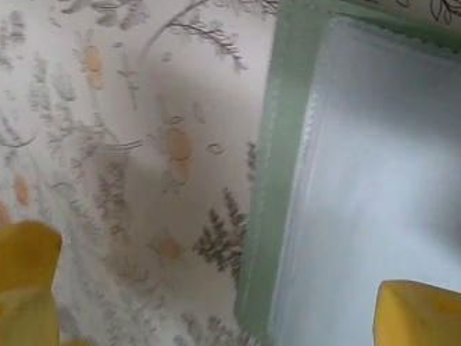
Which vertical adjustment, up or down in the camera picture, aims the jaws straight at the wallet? up
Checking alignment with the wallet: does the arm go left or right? right
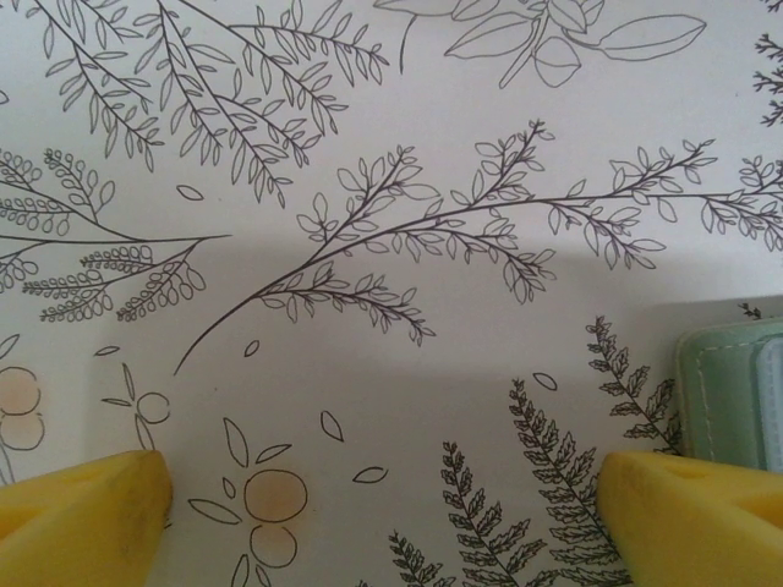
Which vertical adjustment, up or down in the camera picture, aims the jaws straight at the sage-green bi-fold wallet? up
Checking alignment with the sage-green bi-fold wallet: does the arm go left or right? right
